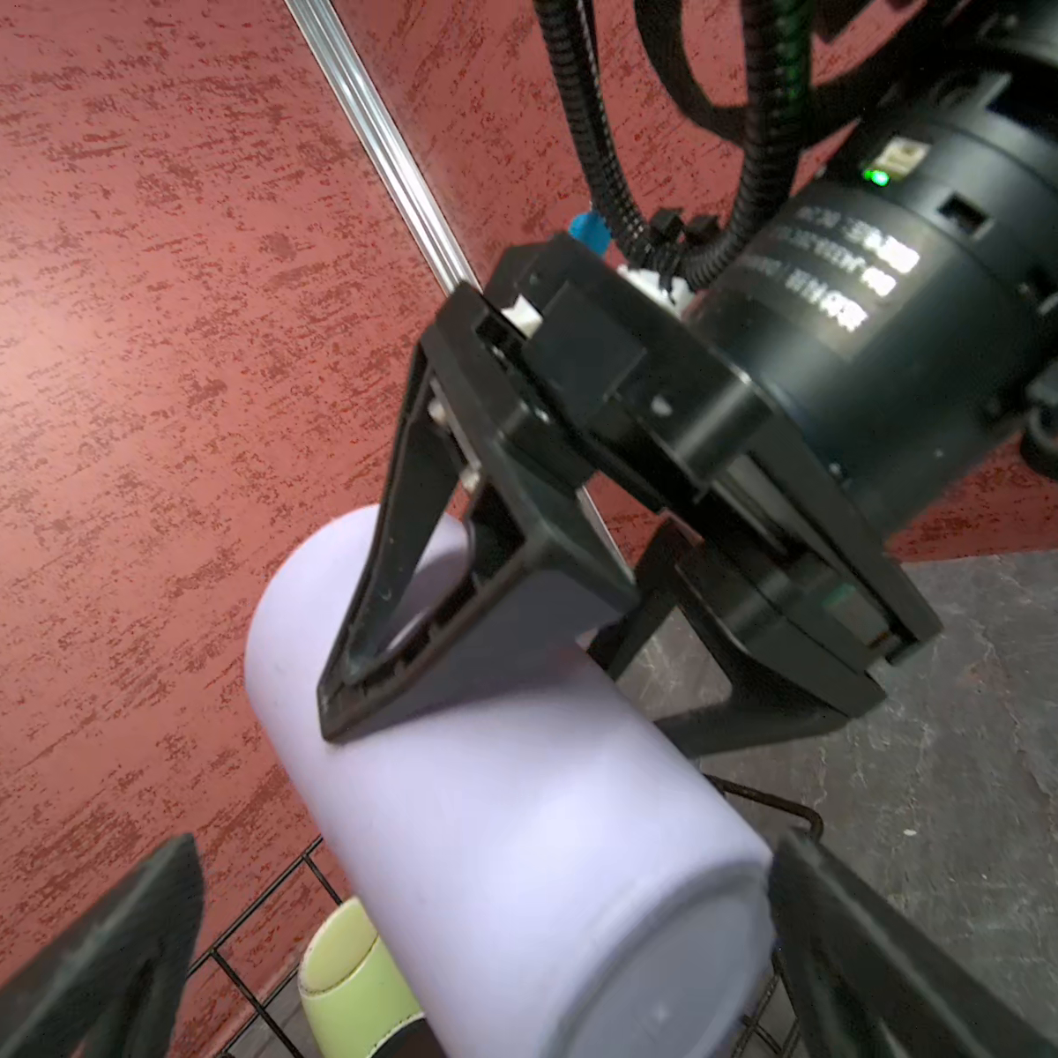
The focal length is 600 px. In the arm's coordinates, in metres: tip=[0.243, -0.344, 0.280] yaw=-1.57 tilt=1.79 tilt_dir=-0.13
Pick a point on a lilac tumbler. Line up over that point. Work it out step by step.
Lilac tumbler: pixel (513, 826)
Going straight down, the gripper lands at: (489, 867)
Error right in the picture ≈ 0.005 m
Error up in the picture ≈ 0.005 m
Picture right, in the arm's axes = (cos(yaw), sin(yaw)) = (cos(-1.57), sin(-1.57)) = (0.001, -1.000)
Picture up, in the arm's axes = (-sin(yaw), cos(yaw)) = (1.000, 0.001)
Move = error right × picture right + error up × picture up = 0.005 × (0.001, -1.000) + 0.005 × (1.000, 0.001) = (0.005, -0.005) m
Target = tip + move = (0.243, -0.344) + (0.005, -0.005) = (0.248, -0.349) m
Distance to move = √(0.005² + (-0.005)²) = 0.007 m
Already lined up (within 0.02 m)? 0.007 < 0.02, so yes
